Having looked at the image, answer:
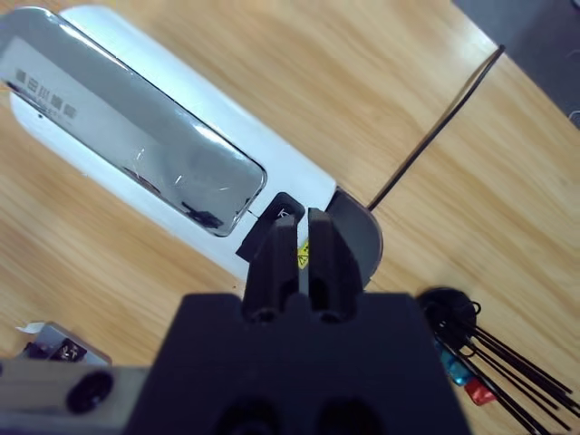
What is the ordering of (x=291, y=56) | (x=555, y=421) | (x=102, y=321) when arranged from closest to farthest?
(x=291, y=56), (x=102, y=321), (x=555, y=421)

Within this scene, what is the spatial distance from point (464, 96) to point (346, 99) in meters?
0.165

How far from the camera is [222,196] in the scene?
0.157 m

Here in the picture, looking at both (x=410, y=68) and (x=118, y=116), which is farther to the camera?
(x=410, y=68)

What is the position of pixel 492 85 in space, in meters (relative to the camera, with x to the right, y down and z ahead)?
(0.273, -0.203, 0.372)

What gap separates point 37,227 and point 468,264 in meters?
0.621

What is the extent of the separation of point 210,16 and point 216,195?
32.0 centimetres

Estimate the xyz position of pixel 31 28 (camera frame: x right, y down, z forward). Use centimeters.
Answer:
(-14.8, -11.2, 13.9)

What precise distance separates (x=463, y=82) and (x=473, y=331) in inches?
14.25

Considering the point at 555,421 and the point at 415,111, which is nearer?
the point at 415,111

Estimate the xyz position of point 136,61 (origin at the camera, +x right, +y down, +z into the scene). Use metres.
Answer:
(-0.091, -0.096, 0.150)

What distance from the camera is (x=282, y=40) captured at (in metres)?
0.351

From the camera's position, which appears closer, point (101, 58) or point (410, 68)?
point (101, 58)

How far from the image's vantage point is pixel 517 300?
422 millimetres

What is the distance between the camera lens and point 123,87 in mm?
147

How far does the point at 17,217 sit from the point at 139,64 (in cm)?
36.9

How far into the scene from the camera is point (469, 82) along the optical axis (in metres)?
0.370

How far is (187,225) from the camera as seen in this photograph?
0.548 ft

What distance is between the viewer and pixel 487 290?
1.365 feet

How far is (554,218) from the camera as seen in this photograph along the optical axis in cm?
40.6

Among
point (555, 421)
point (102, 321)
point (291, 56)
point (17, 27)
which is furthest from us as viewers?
point (555, 421)

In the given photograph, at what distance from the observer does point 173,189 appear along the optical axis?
6.20 inches

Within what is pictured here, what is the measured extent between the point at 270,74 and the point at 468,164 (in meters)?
0.305
